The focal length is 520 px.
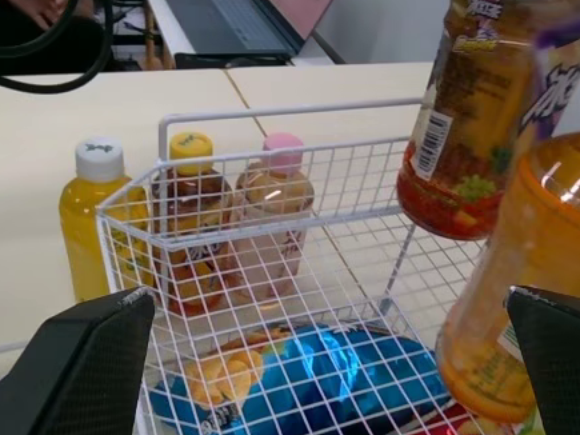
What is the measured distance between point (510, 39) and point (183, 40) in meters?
0.999

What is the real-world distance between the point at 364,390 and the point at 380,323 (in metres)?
0.050

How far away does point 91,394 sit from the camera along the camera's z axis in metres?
0.069

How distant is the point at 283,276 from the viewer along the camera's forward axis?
0.427m

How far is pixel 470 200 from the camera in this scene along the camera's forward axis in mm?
242

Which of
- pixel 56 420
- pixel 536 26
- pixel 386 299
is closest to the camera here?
pixel 56 420

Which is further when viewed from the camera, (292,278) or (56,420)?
(292,278)

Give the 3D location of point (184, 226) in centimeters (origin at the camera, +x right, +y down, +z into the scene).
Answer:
(-7.3, 0.7, 36.2)

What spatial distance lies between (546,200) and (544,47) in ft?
0.224

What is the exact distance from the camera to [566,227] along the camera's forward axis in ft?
0.540

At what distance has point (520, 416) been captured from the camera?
0.214 meters

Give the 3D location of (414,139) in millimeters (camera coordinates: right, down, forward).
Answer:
(60, -37, 255)

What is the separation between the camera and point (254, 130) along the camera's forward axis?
664mm

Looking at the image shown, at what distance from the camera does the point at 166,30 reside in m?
1.139

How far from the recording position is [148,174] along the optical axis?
256 mm

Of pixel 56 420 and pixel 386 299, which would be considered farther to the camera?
pixel 386 299

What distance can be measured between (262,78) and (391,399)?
22.64 inches

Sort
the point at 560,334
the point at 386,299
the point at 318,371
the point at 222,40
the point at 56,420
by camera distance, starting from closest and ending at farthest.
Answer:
the point at 56,420 → the point at 560,334 → the point at 318,371 → the point at 386,299 → the point at 222,40

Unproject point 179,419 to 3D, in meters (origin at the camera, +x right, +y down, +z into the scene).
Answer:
(-0.062, 0.114, 0.285)

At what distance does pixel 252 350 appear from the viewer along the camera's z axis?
0.300 metres

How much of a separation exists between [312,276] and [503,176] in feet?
0.860

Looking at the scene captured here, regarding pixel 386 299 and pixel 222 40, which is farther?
pixel 222 40
